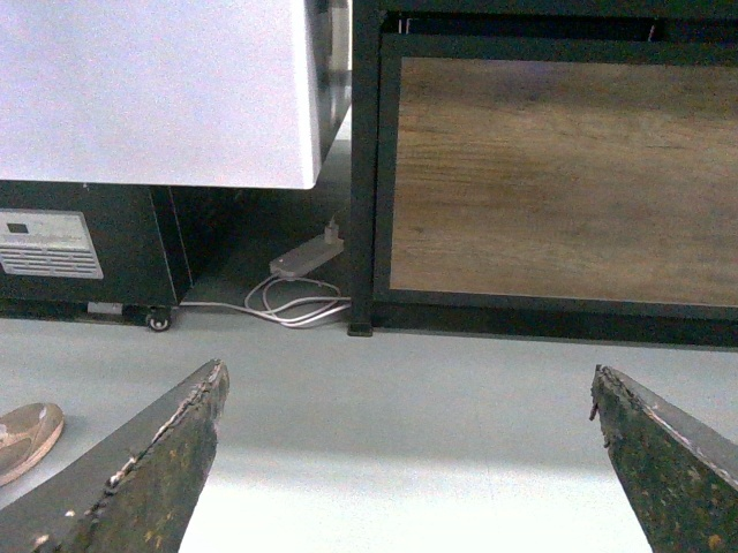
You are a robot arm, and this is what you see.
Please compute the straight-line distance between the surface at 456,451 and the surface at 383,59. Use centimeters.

61.2 centimetres

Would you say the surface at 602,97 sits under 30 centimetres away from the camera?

nope

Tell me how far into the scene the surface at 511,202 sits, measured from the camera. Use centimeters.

76.1 centimetres

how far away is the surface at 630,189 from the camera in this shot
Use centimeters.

74.0 centimetres

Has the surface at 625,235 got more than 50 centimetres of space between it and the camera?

yep

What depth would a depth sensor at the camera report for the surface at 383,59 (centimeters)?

66.6 centimetres

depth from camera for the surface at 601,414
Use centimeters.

9.8 centimetres

